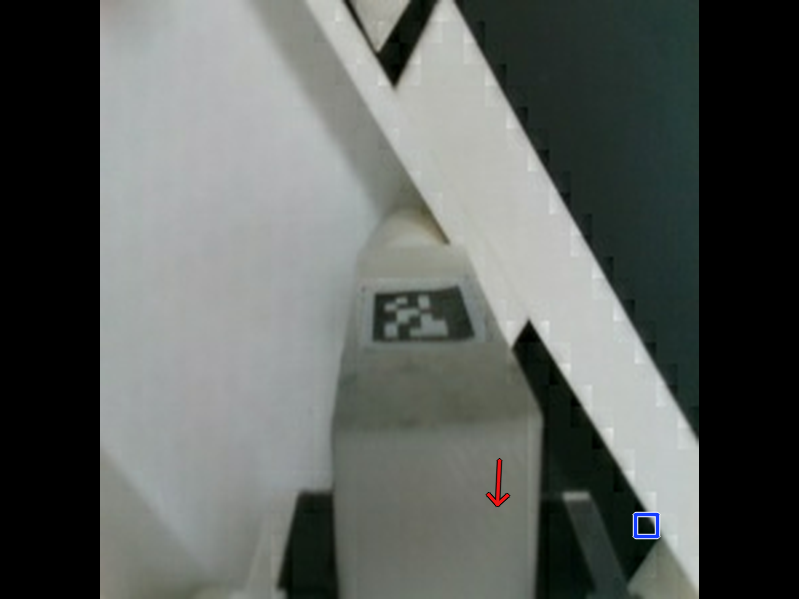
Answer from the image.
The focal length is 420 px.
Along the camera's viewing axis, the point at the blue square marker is 175 mm out.
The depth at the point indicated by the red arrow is 60 mm.
